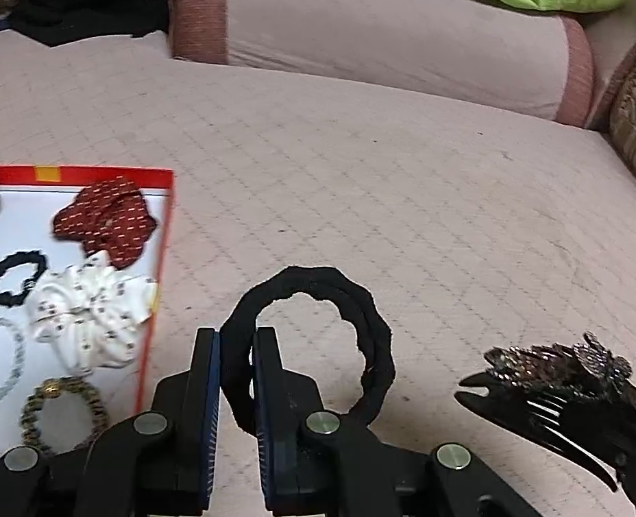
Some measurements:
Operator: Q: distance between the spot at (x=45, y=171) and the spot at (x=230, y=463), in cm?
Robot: 30.4
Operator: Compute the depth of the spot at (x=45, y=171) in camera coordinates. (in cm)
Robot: 32.6
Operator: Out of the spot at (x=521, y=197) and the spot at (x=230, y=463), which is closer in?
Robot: spot at (x=230, y=463)
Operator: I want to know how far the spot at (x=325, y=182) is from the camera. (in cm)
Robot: 43.2
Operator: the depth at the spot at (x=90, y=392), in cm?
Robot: 22.5
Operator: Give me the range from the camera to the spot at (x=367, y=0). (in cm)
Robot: 56.7
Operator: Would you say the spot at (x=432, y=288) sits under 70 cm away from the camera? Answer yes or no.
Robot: yes
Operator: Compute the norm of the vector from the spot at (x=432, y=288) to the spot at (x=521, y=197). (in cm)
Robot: 22.1
